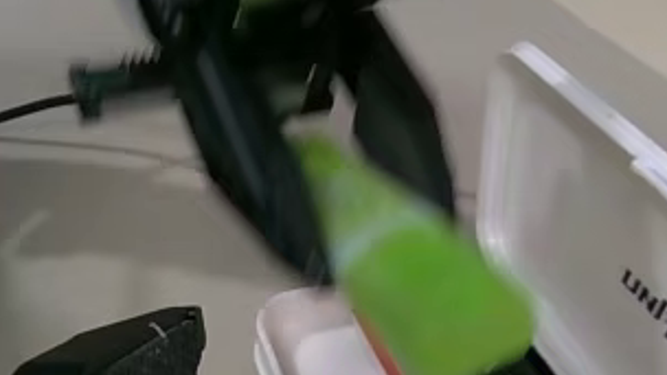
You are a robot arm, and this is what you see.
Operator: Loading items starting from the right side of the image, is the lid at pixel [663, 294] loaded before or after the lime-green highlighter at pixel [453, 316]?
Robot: before
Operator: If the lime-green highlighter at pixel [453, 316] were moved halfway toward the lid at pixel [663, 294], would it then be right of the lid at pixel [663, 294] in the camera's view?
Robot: no
